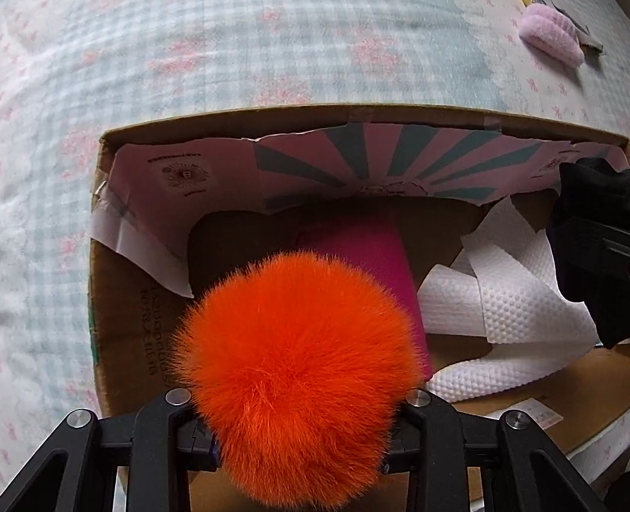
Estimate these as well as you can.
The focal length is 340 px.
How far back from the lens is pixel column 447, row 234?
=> 22.5 cm
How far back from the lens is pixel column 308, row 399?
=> 7.1 cm
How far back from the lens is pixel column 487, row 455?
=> 6.1 cm
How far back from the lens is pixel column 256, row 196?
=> 19.3 cm
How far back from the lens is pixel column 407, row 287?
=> 18.3 cm
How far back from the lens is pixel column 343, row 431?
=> 6.6 cm
